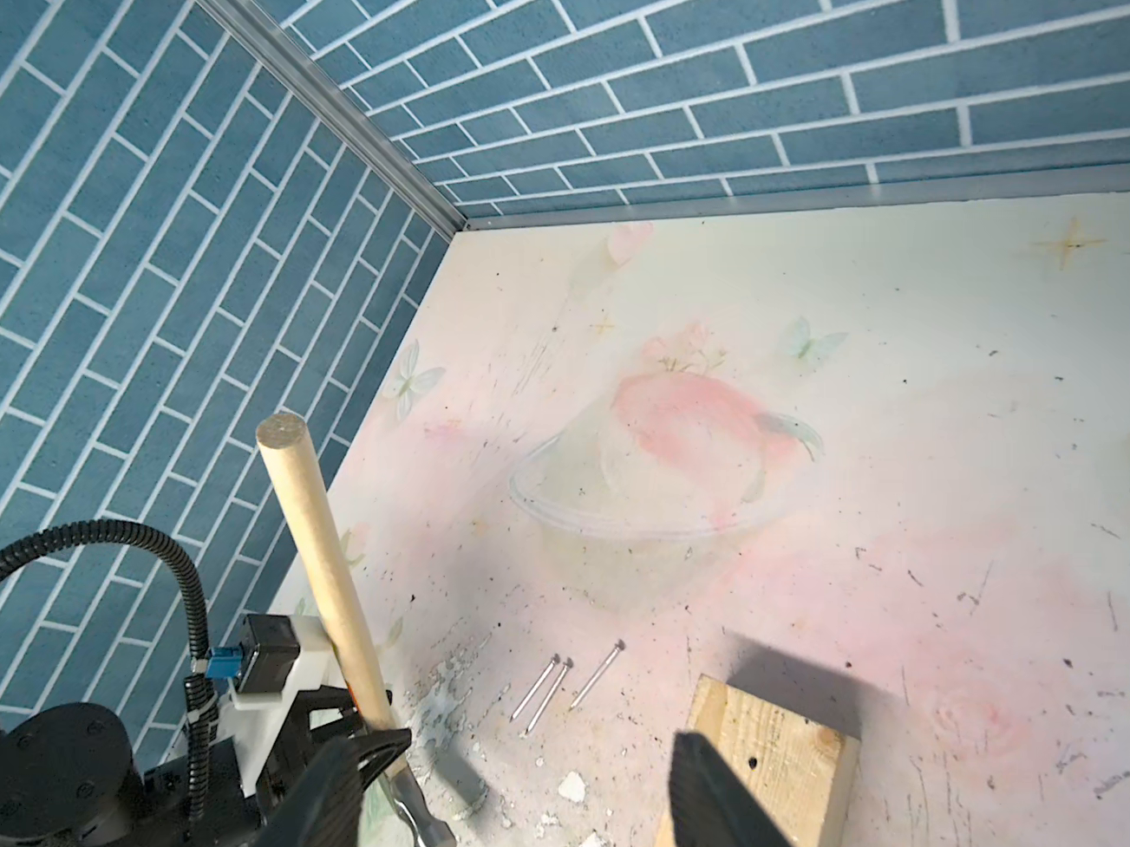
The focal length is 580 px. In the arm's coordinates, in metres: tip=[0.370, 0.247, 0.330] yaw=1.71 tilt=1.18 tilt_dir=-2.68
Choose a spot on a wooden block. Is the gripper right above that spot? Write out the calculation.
Wooden block: pixel (767, 753)
Going straight down, the gripper lands at: (882, 835)
Gap right in the picture ≈ -0.038 m
Gap up in the picture ≈ 0.035 m
Picture right, in the arm's axes = (cos(yaw), sin(yaw)) = (cos(1.71), sin(1.71)) = (-0.139, 0.990)
Picture up, in the arm's axes = (-sin(yaw), cos(yaw)) = (-0.990, -0.139)
Move = gap right · picture right + gap up · picture up = -0.038 · (-0.139, 0.990) + 0.035 · (-0.990, -0.139) = (-0.029, -0.042) m
Target = tip + move = (0.370, 0.247) + (-0.029, -0.042) = (0.341, 0.205) m
Distance to move = √((-0.029)² + (-0.042)²) = 0.051 m
Lined up (within 0.02 m)? 0.051 ≥ 0.02, so no
